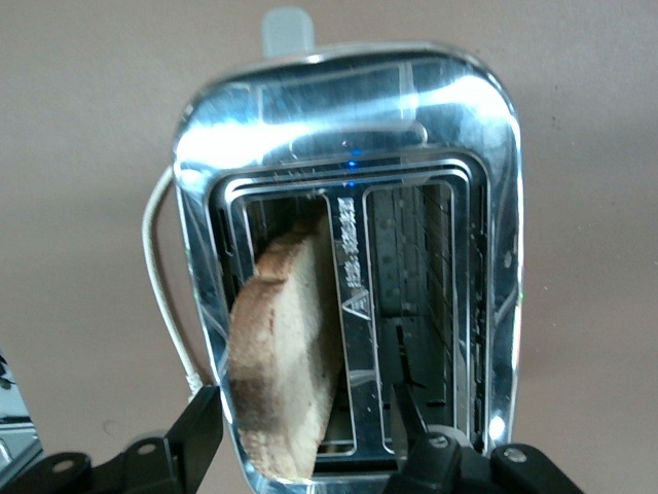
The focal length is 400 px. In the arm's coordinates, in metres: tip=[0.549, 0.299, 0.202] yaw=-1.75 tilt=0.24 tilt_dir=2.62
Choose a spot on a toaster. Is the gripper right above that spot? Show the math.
Toaster: pixel (396, 138)
Spot straight below the gripper: (314, 368)
Offset right in the image ≈ 0.036 m
Offset up in the image ≈ 0.103 m
Image right, in the arm's axes = (cos(yaw), sin(yaw)) = (cos(-1.75), sin(-1.75)) = (-0.178, -0.984)
Image up, in the arm's axes = (-sin(yaw), cos(yaw)) = (0.984, -0.178)
Move = offset right · image right + offset up · image up = 0.036 · (-0.178, -0.984) + 0.103 · (0.984, -0.178) = (0.095, -0.054) m
Goal = tip + move = (0.549, 0.299) + (0.095, -0.054) = (0.644, 0.245) m
Distance to move = √(0.095² + (-0.054)²) = 0.109 m
Lined up (within 0.02 m)? 0.109 ≥ 0.02, so no
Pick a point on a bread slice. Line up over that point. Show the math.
Bread slice: pixel (284, 340)
Spot straight below the gripper: (314, 368)
Offset right in the image ≈ -0.008 m
Offset up in the image ≈ 0.026 m
Image right, in the arm's axes = (cos(yaw), sin(yaw)) = (cos(-1.75), sin(-1.75)) = (-0.178, -0.984)
Image up, in the arm's axes = (-sin(yaw), cos(yaw)) = (0.984, -0.178)
Move = offset right · image right + offset up · image up = -0.008 · (-0.178, -0.984) + 0.026 · (0.984, -0.178) = (0.027, 0.003) m
Goal = tip + move = (0.549, 0.299) + (0.027, 0.003) = (0.576, 0.302) m
Distance to move = √(0.027² + 0.003²) = 0.027 m
Lined up before moving (within 0.02 m)? 0.027 ≥ 0.02, so no
